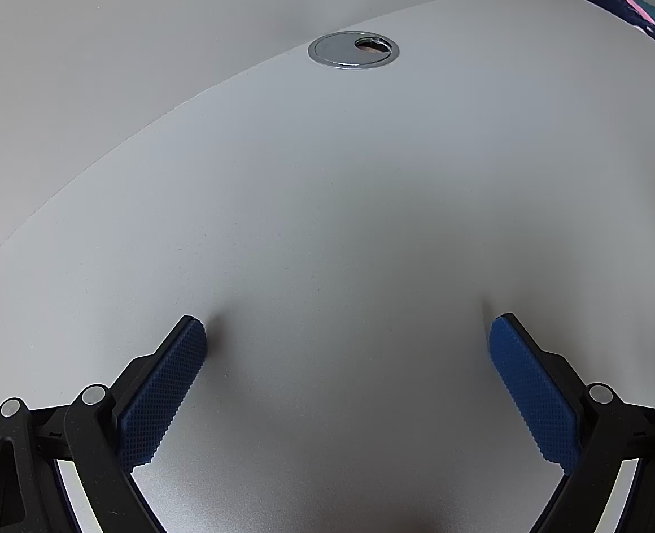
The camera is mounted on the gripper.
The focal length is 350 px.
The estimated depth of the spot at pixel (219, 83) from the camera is 7.7 in.
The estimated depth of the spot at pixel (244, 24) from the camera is 6.9 in.
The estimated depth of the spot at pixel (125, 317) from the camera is 4.8 in.
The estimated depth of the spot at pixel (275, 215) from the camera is 5.6 in.
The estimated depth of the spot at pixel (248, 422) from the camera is 4.1 in.
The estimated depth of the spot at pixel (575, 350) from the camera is 4.2 in.
